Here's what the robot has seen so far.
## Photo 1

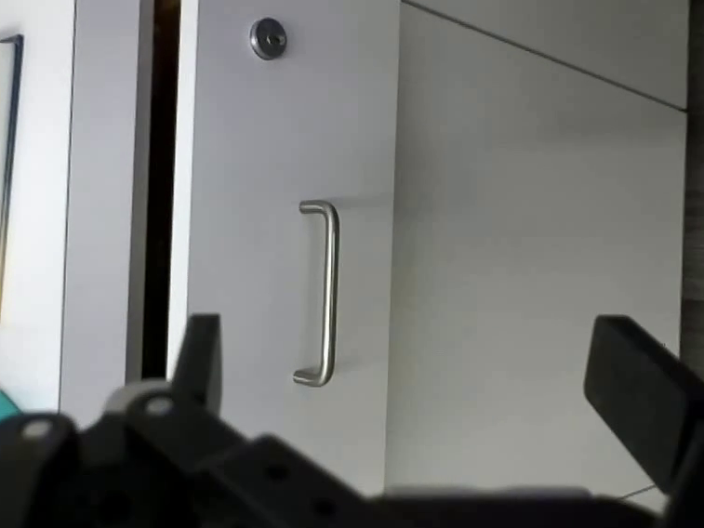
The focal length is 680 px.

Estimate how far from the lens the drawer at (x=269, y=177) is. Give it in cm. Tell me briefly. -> About 39.2 centimetres.
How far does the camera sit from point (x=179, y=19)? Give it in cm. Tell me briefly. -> 40.5 centimetres, roughly.
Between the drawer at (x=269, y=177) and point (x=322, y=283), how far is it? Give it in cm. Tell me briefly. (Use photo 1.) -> Around 7.6 centimetres, point to point.
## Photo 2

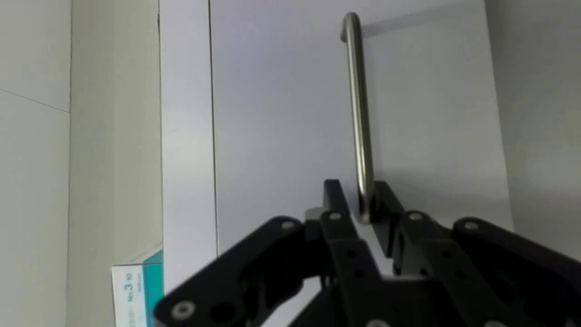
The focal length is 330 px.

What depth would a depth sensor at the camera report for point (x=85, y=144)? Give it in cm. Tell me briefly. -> 84.7 centimetres from the camera.
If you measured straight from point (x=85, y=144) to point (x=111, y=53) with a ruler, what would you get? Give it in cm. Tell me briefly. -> They're about 24.4 centimetres apart.
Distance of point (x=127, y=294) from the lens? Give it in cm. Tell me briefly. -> Somewhere near 24.6 centimetres.
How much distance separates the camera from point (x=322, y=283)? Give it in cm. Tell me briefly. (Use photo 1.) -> I'd say 42.4 centimetres.
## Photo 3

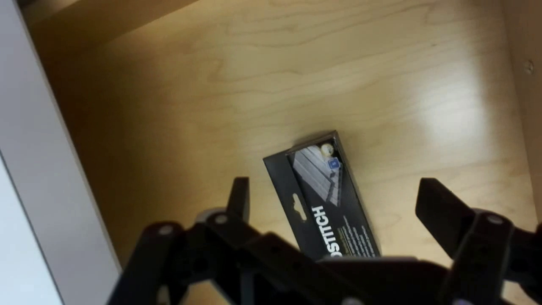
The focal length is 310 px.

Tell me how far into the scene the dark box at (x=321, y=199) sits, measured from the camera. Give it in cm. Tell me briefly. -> 26.6 centimetres or so.
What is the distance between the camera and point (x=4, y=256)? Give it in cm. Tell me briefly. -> It's 17.6 centimetres away.
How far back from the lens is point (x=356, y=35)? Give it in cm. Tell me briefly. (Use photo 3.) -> The depth is 24.0 centimetres.
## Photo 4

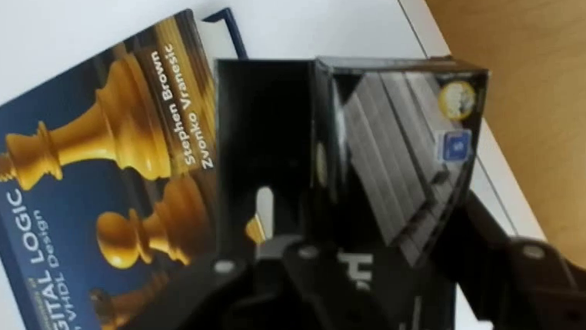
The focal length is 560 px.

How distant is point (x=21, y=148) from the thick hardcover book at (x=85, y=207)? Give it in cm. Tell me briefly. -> 6.8 centimetres or so.
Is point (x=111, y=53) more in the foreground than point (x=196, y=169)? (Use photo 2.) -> nope
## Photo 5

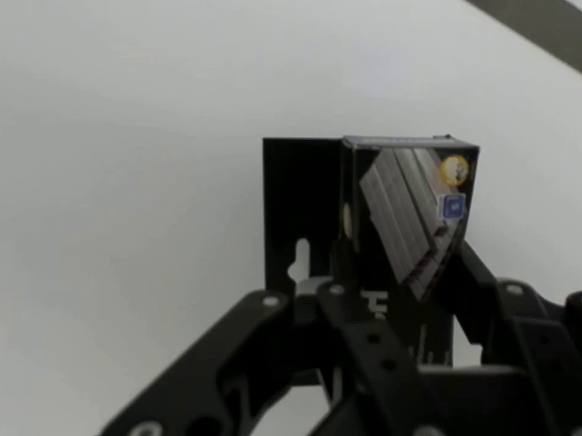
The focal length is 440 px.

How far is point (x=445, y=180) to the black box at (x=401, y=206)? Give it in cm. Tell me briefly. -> Best guess: 1.6 centimetres.
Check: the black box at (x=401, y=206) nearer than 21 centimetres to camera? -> yep
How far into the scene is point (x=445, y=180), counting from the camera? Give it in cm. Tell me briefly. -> Somewhere near 13.8 centimetres.
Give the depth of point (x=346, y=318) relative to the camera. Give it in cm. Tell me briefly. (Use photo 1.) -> 43.1 centimetres from the camera.
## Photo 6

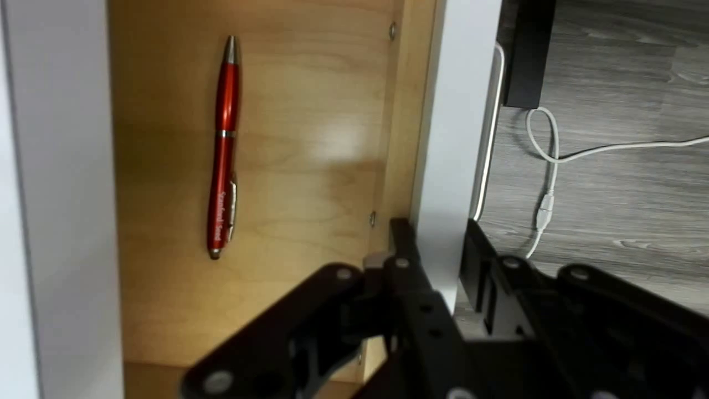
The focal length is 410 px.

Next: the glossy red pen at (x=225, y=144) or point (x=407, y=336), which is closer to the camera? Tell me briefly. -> Point (x=407, y=336), it seems.
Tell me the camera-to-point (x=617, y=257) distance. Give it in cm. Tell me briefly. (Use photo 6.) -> Close to 101.8 centimetres.
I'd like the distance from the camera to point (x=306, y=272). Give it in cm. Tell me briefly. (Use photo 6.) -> I'd estimate 26.4 centimetres.
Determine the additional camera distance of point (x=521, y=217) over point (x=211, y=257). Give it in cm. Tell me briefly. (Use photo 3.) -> Around 12.6 centimetres, I think.
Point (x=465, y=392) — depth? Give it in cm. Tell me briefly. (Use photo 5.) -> Somewhere near 8.8 centimetres.
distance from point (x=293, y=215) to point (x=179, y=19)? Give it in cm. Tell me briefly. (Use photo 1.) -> About 13.9 centimetres, straight-line.
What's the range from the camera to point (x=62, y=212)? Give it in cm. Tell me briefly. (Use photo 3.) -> Looks like 17.9 centimetres.
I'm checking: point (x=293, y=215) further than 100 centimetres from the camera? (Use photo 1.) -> nope
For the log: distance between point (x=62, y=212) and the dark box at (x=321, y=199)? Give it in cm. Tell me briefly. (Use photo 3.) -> Around 18.4 centimetres, point to point.
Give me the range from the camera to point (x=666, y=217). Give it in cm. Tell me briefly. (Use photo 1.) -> I'd say 90.8 centimetres.
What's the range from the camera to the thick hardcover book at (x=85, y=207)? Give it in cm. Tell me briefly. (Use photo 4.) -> Roughly 37.1 centimetres.
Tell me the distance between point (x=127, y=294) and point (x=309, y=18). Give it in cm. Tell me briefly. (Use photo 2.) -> About 22.9 centimetres.
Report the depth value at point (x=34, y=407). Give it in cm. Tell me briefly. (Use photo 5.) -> Looks like 29.6 centimetres.
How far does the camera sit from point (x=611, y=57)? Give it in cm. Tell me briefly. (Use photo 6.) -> That's 91.5 centimetres.
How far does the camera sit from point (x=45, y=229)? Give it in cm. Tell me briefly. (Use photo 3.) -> Maybe 16.9 centimetres.
